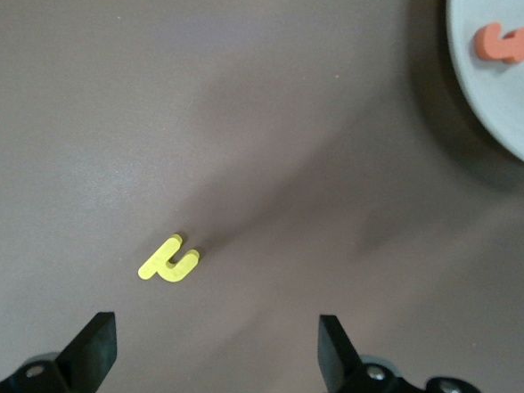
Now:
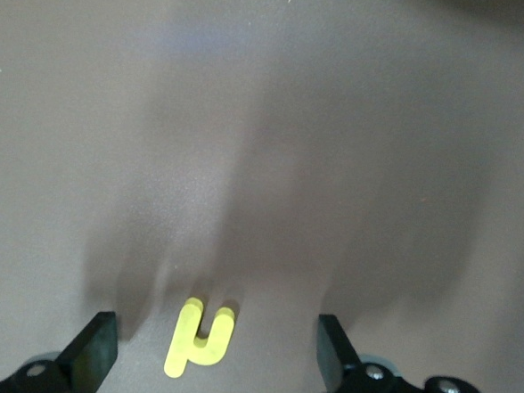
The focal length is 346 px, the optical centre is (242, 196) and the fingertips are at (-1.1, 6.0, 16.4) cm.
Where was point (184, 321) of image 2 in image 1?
[166, 247]
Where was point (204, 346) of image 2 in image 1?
[171, 268]
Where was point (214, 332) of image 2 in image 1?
[181, 263]
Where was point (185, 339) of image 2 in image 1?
[161, 258]
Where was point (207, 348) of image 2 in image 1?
[173, 270]
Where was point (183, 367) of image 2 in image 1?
[151, 275]
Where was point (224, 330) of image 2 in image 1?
[188, 263]
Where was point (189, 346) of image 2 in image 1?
[161, 263]
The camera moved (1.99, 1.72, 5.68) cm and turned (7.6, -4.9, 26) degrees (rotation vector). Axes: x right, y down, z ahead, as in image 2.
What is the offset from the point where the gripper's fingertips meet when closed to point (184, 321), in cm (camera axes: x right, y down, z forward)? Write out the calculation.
Same point in image 1: (166, 247)
Lens distortion: small
With the camera's turn undone = (166, 247) rotated by (-7.6, 4.9, -26) degrees = (234, 315)
Parallax in x = 234 - 184 = 50 px
Pixels from centre = 234 - 242 = -8 px
Depth = (focal length · move right - pixels from centre · move ahead) / parallax = (346 · 1.99 - (-8) · 5.68) / 50 = (688.54 - (-45.44)) / 50 = 733.98 / 50 = 14.7 cm
Right of the camera = (x - centre x) · depth / focal length = (184 - 242) · 14.7 / 346 = -2.5 cm
Down from the camera = (y - centre y) · depth / focal length = (321 - 196) · 14.7 / 346 = 5.3 cm
Offset = (right, down, depth) - fingertips = (-2.5, 5.3, 14.7) - (-1.1, 6.0, 16.4) = (-1.4, -0.7, -1.7) cm
Would closing now pinch that exact spot? yes
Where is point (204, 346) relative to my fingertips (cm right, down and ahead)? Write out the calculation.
Same point in image 1: (171, 268)
Lens distortion: small
With the camera's turn undone = (171, 268) rotated by (-7.6, 4.9, -26) degrees = (248, 333)
Parallax in x = 248 - 204 = 44 px
Pixels from centre = 248 - 242 = 6 px
Depth = (focal length · move right - pixels from centre · move ahead) / parallax = (346 · 1.99 - 6 · 5.68) / 44 = (688.54 - 34.08) / 44 = 654.46 / 44 = 14.9 cm
Right of the camera = (x - centre x) · depth / focal length = (204 - 242) · 14.9 / 346 = -1.6 cm
Down from the camera = (y - centre y) · depth / focal length = (346 - 196) · 14.9 / 346 = 6.5 cm
Offset = (right, down, depth) - fingertips = (-1.6, 6.5, 14.9) - (-1.1, 6.0, 16.4) = (-0.5, 0.5, -1.5) cm
Would closing now pinch that exact spot? yes
